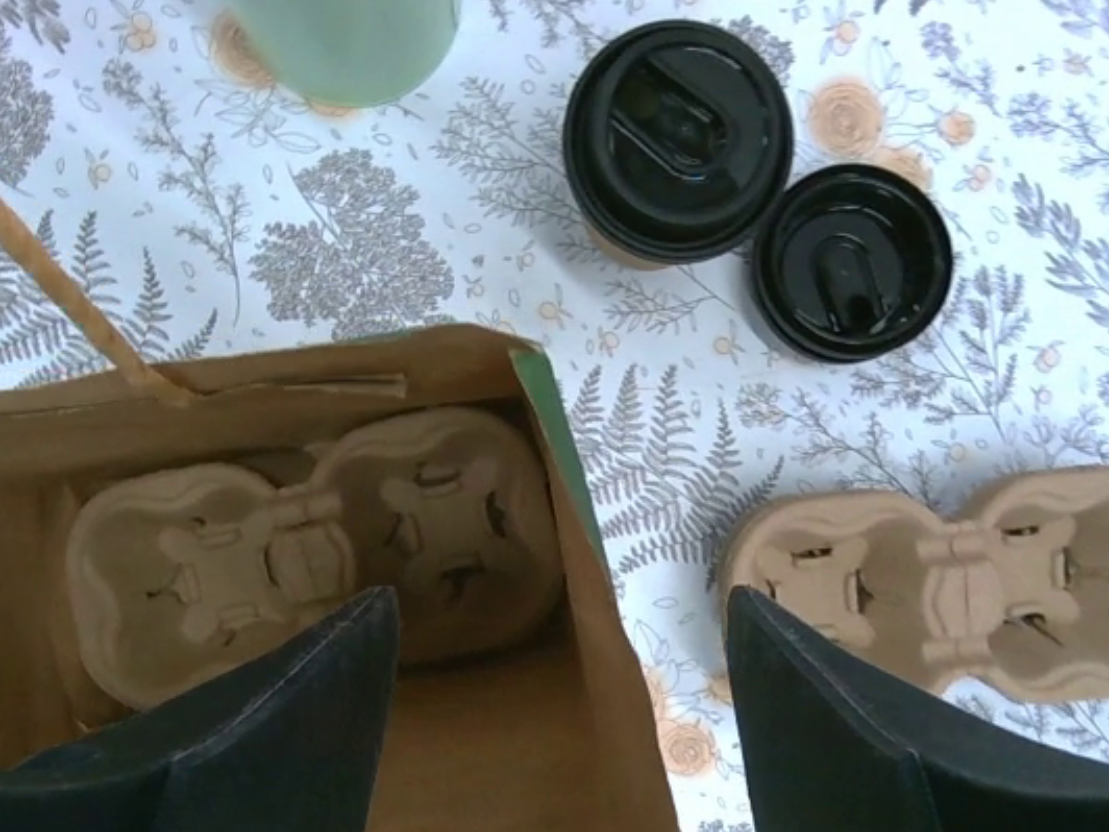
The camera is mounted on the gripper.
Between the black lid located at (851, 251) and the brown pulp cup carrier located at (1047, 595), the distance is 200 mm.
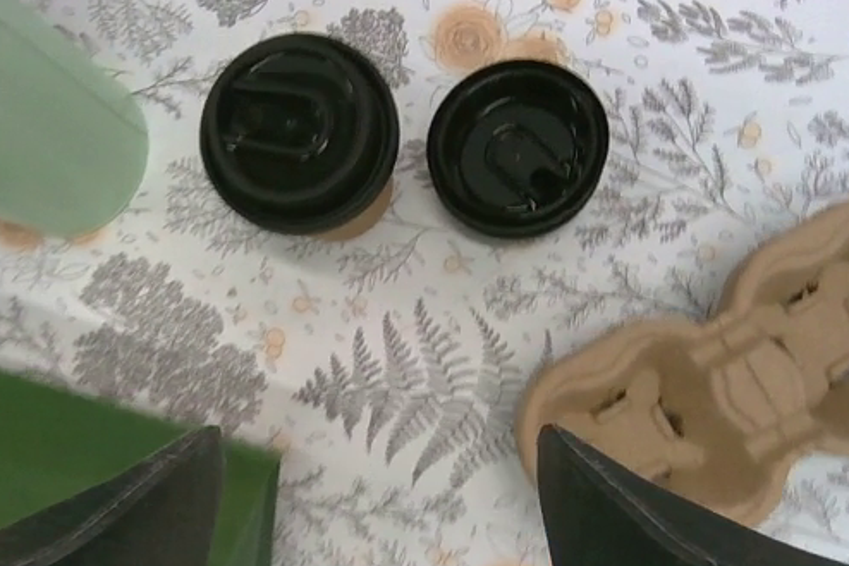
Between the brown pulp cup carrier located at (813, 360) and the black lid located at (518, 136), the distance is 186 mm.
